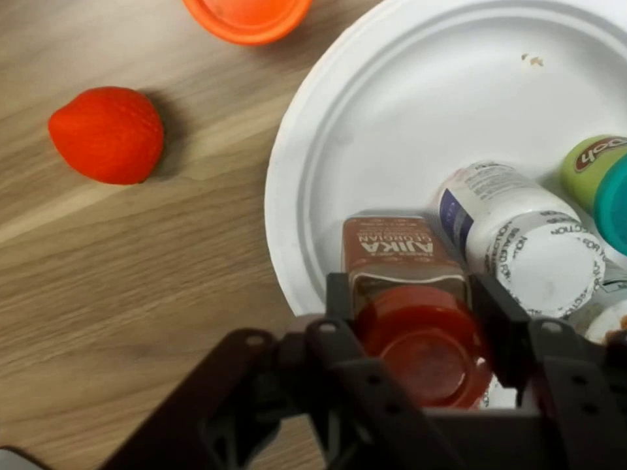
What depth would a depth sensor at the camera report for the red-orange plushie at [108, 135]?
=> 0.202 m
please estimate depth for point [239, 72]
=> 0.232 m
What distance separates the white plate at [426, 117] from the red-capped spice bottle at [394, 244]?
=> 0.080 m
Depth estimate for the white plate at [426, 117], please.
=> 0.234 m
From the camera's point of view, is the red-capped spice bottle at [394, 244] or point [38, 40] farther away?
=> Point [38, 40]
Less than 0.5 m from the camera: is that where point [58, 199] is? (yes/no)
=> Yes
